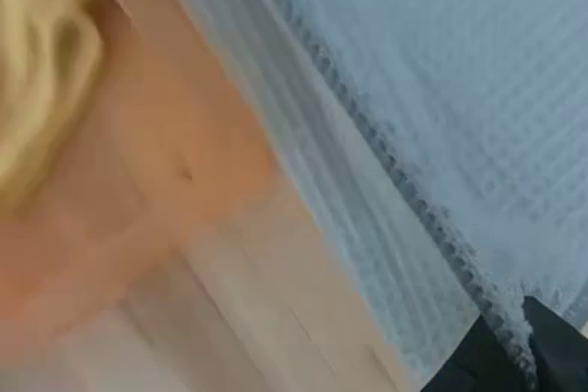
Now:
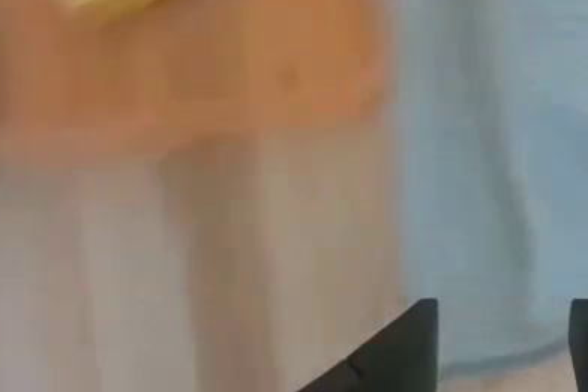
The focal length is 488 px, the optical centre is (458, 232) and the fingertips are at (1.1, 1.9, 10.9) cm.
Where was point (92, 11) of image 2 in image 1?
out of view
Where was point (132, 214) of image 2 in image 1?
[122, 358]
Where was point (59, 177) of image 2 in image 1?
[49, 356]
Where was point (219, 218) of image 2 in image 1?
[195, 327]
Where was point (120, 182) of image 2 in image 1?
[99, 335]
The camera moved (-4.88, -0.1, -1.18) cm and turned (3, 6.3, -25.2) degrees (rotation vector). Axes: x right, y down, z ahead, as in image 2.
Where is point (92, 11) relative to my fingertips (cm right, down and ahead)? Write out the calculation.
In image 1: out of view, so can't triangulate
Estimated depth ≈ 20.9 cm
Right of the camera ≈ -15.9 cm
Down from the camera ≈ -9.6 cm
From the fingertips = (right, down, depth) − fingertips = (-15.9, -9.6, 20.9) − (1.1, 1.9, 10.9) = (-17.0, -11.5, 10.0) cm
Between the fingers? no
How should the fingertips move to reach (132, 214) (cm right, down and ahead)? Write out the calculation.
In image 1: (122, 358)
Lens distortion: small
Corrected for the turn = (122, 358) rotated by (-3, -6.3, 25.2) degrees = (4, 214)
Parallax in x = 4 − 132 = -128 px
Pixels from centre = 4 − 458 = -454 px
Depth = (focal length × move right − pixels from centre × move ahead) ÷ parallax = (488 × (-4.88) − (-454) × (-1.18)) ÷ (-128) = (-2381.44 − 535.72) ÷ (-128) = -2917.16 ÷ (-128) = 22.8 cm
Right of the camera ≈ -15.4 cm
Down from the camera ≈ -0.9 cm
From the fingertips = (right, down, depth) − fingertips = (-15.4, -0.9, 22.8) − (1.1, 1.9, 10.9) = (-16.5, -2.8, 11.9) cm
Between the fingers? no
